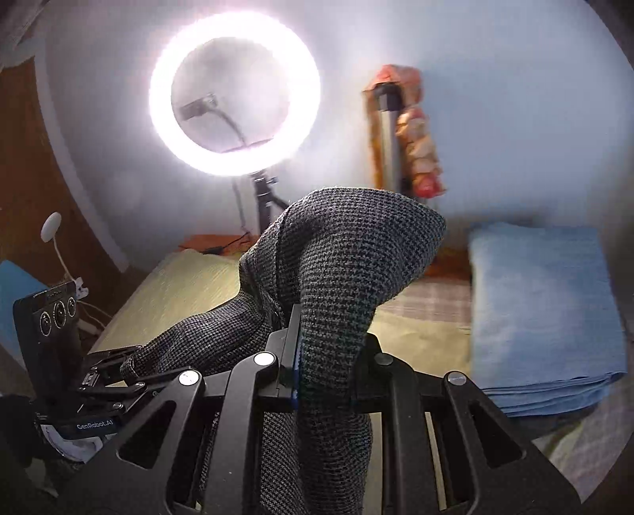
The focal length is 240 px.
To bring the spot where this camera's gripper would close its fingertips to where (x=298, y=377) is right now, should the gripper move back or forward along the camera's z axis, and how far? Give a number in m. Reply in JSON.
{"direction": "back", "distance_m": 0.056}

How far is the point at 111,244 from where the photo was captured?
1350 mm

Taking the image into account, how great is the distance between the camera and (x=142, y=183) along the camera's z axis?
25.36 inches

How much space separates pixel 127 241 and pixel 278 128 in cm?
138.1

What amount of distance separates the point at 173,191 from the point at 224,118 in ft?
1.364

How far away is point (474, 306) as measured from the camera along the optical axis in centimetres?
25.5

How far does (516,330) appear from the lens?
0.628ft

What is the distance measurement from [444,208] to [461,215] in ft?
0.101

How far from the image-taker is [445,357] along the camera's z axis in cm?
26.3

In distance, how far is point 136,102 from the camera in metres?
0.414

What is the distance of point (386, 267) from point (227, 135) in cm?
32.6

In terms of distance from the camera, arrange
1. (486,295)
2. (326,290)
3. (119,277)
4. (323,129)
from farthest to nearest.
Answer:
1. (119,277)
2. (323,129)
3. (486,295)
4. (326,290)

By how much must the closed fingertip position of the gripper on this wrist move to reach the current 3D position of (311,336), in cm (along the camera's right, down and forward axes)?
(-0.3, -0.8, -5.0)

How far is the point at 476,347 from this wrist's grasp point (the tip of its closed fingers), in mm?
208

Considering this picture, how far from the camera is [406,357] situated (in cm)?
28.3

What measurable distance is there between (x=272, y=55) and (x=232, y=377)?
1.049 feet

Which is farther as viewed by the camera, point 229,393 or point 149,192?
point 149,192

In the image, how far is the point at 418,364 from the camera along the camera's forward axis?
269 mm

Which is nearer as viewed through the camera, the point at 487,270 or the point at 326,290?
the point at 326,290

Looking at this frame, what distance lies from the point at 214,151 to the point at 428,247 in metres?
0.349

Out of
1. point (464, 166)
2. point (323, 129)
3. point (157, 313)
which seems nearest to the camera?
point (464, 166)

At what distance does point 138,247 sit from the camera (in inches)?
43.09

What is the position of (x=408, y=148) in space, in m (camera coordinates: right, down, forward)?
(0.105, -0.121, 0.253)

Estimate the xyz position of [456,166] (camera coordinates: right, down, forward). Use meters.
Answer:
(0.194, -0.121, 0.290)

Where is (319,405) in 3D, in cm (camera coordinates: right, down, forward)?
(0.1, 4.9, 6.8)

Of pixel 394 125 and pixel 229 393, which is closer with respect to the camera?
pixel 229 393

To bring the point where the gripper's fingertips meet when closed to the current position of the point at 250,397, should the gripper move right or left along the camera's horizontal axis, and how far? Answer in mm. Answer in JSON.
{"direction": "left", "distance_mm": 20}
